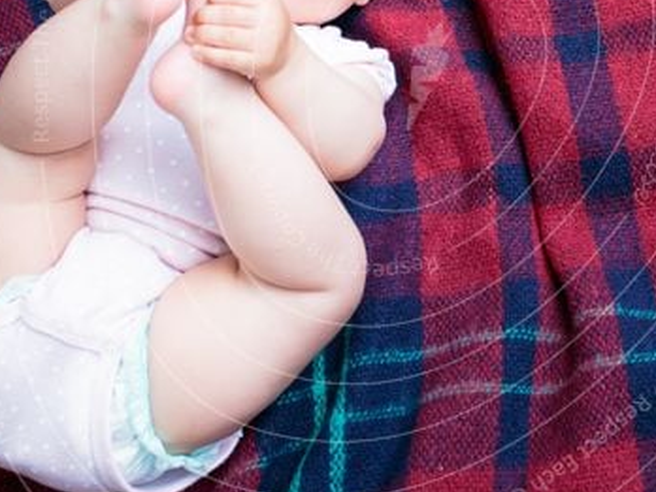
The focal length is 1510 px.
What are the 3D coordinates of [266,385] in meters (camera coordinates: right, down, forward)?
(-0.05, 0.11, 1.25)

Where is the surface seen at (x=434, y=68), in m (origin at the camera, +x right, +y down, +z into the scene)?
(0.10, -0.16, 1.37)

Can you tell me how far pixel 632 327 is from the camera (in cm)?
133

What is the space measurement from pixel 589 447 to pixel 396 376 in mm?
178

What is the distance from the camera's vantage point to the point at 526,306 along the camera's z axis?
1.35 metres

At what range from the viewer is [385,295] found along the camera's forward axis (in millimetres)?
1351

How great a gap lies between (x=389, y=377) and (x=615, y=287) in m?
0.22

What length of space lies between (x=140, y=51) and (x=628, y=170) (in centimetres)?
46

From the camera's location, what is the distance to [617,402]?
131cm

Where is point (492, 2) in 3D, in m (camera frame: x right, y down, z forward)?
(0.15, -0.22, 1.38)

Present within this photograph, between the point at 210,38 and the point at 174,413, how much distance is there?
30 cm

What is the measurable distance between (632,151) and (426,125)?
0.19m

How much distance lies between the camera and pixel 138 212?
132 cm

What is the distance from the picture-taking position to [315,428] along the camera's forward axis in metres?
1.33

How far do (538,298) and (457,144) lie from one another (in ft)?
0.52

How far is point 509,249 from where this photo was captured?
1359mm

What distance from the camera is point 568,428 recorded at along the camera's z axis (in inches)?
52.1

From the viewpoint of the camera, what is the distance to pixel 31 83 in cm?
123
